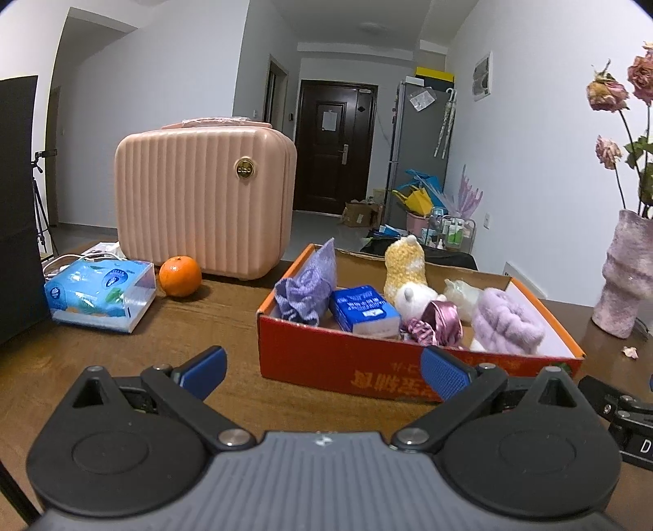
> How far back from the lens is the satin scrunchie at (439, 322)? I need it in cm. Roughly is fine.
30 centimeters
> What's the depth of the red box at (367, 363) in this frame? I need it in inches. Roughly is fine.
10 inches
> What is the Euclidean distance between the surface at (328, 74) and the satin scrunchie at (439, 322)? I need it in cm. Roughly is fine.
481 centimeters
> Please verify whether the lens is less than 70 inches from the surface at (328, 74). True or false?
false
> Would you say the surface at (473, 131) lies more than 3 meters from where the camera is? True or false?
false
